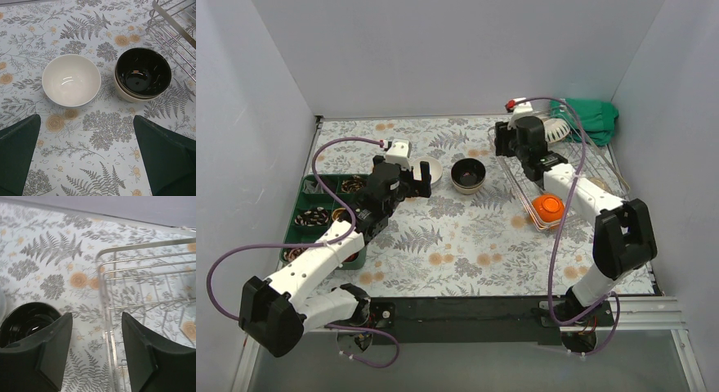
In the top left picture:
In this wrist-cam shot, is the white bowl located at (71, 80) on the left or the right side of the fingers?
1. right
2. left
2
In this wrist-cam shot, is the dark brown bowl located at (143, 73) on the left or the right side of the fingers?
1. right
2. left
1
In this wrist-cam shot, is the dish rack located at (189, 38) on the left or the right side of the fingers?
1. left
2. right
2
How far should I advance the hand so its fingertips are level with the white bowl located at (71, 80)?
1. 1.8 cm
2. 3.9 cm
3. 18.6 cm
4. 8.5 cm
3
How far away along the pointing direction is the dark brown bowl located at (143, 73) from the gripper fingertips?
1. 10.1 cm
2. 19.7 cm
2
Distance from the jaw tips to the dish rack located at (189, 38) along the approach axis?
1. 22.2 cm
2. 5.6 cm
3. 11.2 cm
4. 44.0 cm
1
